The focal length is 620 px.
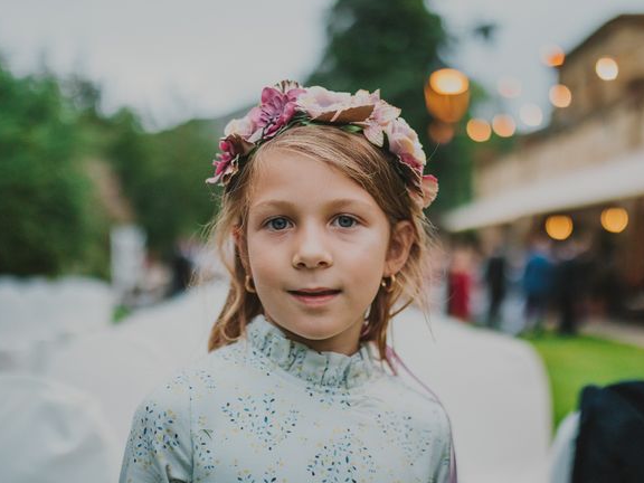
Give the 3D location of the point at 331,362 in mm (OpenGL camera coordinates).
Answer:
(20, -251, -1277)

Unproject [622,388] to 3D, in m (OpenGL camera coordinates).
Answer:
(0.90, -0.44, -1.85)

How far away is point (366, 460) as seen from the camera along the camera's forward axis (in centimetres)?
121

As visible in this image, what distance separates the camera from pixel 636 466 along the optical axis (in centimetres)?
164

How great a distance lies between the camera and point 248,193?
1321 mm

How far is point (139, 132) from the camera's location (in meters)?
34.8

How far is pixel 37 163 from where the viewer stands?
9799 millimetres

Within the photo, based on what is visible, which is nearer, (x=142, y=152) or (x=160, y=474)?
(x=160, y=474)

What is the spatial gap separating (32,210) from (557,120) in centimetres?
1588

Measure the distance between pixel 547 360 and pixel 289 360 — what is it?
7.73 meters

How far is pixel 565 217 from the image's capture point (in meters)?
17.7

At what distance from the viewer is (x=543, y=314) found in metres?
12.2

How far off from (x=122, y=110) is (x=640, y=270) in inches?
1157

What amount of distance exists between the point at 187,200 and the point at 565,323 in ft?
82.0

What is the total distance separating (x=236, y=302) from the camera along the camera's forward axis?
58.1 inches

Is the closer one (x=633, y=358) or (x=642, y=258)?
(x=633, y=358)

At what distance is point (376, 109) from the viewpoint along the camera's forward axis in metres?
1.39

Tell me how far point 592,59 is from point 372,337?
8.44 meters

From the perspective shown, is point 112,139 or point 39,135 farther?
point 112,139

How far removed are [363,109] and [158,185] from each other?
110ft

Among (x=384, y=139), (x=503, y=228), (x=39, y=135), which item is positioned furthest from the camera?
(x=503, y=228)

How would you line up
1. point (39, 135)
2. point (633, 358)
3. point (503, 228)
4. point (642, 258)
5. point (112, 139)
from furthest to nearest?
1. point (112, 139)
2. point (503, 228)
3. point (642, 258)
4. point (39, 135)
5. point (633, 358)

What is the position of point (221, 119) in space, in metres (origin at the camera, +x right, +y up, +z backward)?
(-7.48, 9.14, -46.28)
